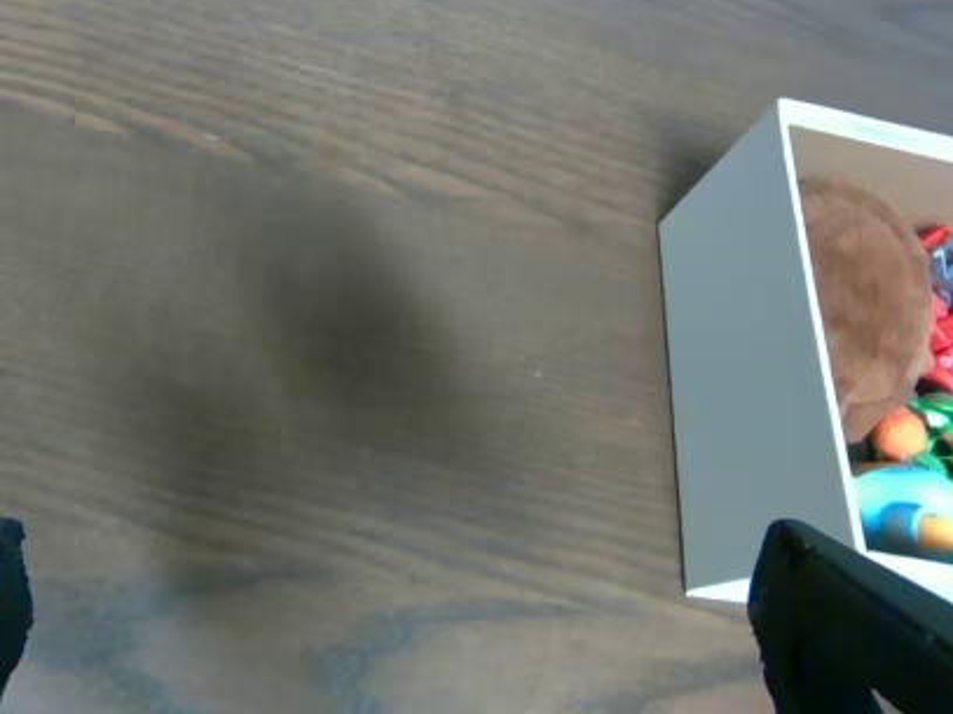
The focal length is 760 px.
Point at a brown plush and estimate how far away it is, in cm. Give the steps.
Location: (872, 272)
Endpoints: (856, 187), (894, 406)
Size in pixels = sqrt((894 - 856)**2 + (406 - 187)**2) = 222 px
True size ~ 9.3 cm
Depth = focal length * true size / size in pixels = 760 * 9.3 / 222 = 31.8 cm
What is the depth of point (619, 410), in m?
0.35
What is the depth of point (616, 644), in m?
0.30
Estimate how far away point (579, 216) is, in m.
0.40
